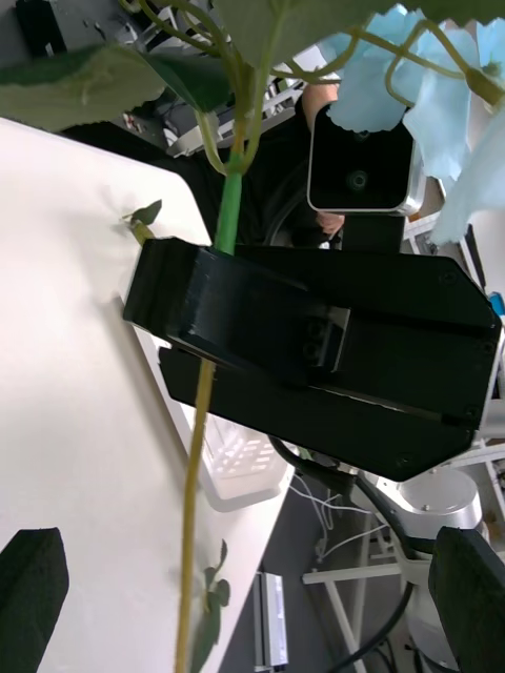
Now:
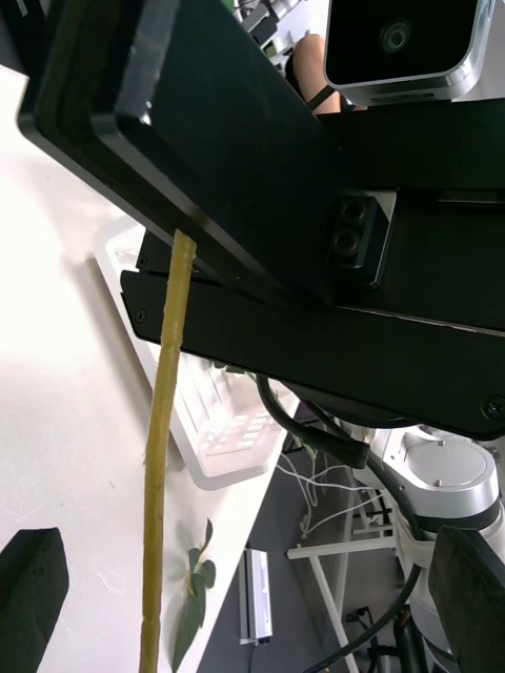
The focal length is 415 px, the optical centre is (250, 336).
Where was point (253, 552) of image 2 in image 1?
[267, 576]
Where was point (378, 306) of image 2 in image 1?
[337, 385]
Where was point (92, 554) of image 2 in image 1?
[117, 570]
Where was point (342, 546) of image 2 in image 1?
[358, 571]
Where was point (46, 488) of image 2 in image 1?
[78, 508]
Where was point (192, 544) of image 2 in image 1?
[207, 563]
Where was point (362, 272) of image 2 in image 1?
[323, 367]
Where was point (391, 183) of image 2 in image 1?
[346, 301]
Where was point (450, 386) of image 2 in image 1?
[380, 442]
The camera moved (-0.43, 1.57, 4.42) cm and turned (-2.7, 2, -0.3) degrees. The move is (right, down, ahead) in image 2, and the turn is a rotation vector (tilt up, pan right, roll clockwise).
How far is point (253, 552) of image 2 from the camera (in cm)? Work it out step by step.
In image 1: (267, 576)
Lens distortion: small
Corrected for the turn = (267, 576) rotated by (2.7, -2, 0.3) degrees = (251, 550)
Parallax in x = 251 - 253 = -2 px, too small to triangulate
Depth ~ 203.5 cm
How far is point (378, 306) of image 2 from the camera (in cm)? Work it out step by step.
In image 1: (337, 385)
Lens distortion: small
Corrected for the turn = (337, 385) rotated by (2.7, -2, 0.3) degrees = (321, 365)
Parallax in y = 365 - 306 = 59 px
Pixels from centre = 365 - 336 = 29 px
Depth = (focal length * move down - pixels from centre * move ahead) / parallax = (415 * 1.57 - 29 * 4.42) / 59 = (651.55 - 128.18) / 59 = 523.37 / 59 = 8.9 cm
